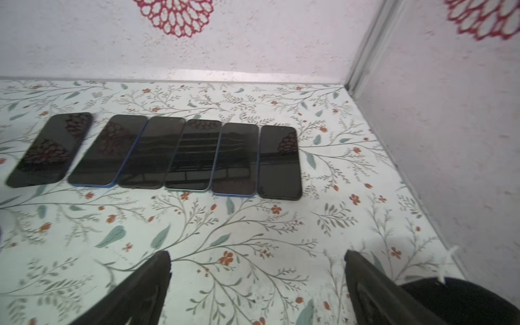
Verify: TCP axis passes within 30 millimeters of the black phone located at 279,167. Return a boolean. false
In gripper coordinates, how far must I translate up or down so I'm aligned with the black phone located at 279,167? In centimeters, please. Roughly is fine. down: 7 centimeters
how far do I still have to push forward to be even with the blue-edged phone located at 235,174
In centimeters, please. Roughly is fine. approximately 19 centimeters
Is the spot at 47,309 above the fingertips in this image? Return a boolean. false
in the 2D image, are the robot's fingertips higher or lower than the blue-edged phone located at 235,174 lower
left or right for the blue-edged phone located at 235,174 left
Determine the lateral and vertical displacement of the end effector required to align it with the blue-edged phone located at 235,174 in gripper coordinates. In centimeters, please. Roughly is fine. left: 3 centimeters / down: 7 centimeters
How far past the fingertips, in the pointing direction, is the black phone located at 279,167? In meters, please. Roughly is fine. approximately 0.21 meters
